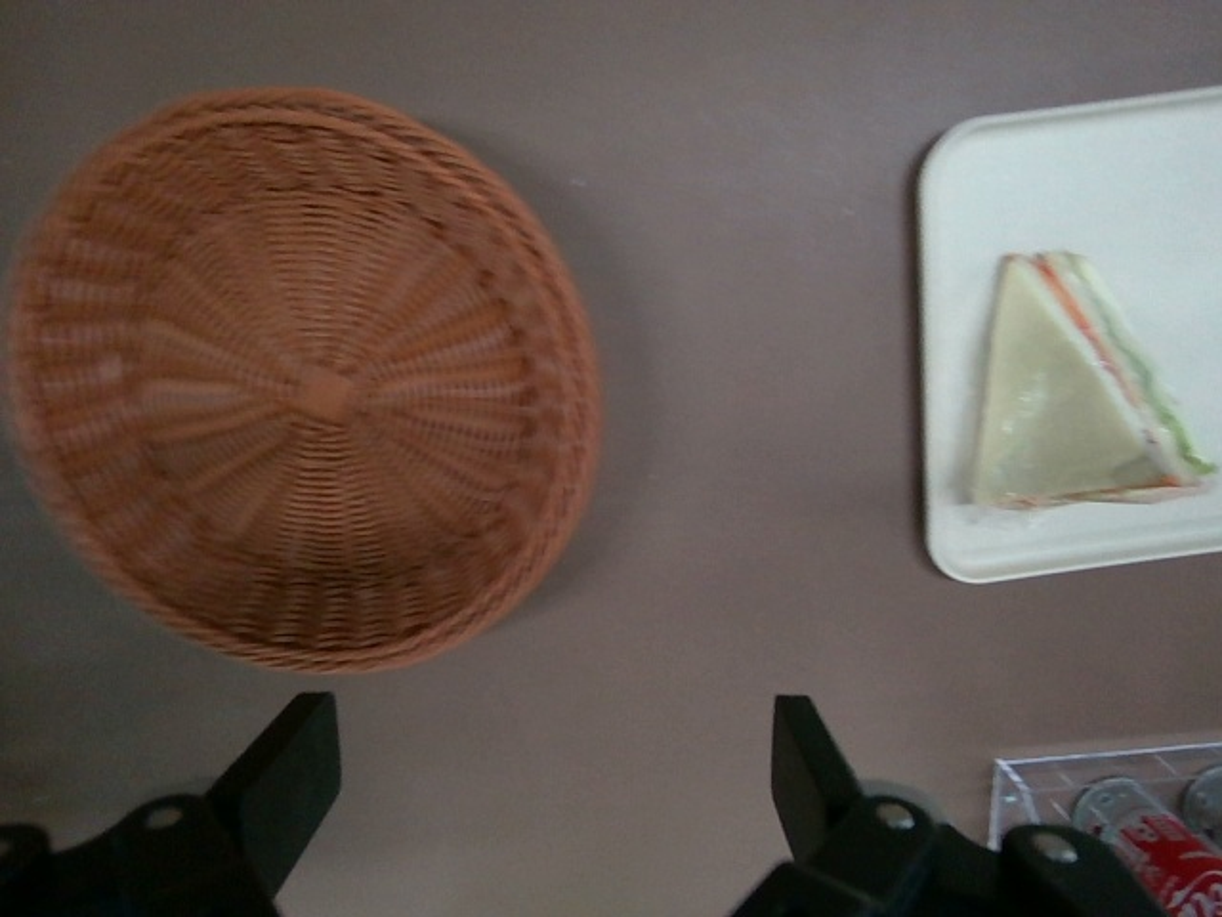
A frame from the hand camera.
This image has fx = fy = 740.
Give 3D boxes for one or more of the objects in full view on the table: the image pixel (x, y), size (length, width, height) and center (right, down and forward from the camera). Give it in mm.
- brown wicker basket: [298, 375]; [280, 279, 59]; [-152, -32, 390] mm

